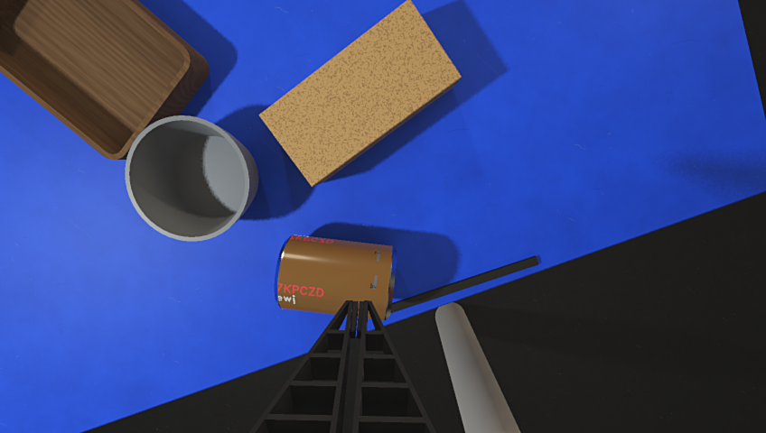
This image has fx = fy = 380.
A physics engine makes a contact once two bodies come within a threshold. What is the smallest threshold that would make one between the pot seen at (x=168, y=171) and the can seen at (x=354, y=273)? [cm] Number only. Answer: 4.7
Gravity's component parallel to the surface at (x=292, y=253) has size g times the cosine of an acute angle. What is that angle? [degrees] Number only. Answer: 44
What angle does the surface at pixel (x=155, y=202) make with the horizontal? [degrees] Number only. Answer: 79
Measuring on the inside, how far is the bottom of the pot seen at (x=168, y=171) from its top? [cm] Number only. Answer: 5.4
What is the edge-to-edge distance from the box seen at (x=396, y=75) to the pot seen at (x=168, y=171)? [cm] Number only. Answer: 3.1
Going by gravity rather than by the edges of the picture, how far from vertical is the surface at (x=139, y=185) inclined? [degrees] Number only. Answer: 9
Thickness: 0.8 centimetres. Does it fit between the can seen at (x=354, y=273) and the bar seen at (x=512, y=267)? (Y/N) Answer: Y
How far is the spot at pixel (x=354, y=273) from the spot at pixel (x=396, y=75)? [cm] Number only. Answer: 18.1
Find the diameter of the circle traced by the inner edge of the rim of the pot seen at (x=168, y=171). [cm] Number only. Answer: 10.7
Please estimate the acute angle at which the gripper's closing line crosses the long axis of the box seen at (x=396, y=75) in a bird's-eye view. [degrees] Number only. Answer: 37
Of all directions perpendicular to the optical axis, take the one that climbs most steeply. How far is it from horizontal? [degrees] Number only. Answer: 9
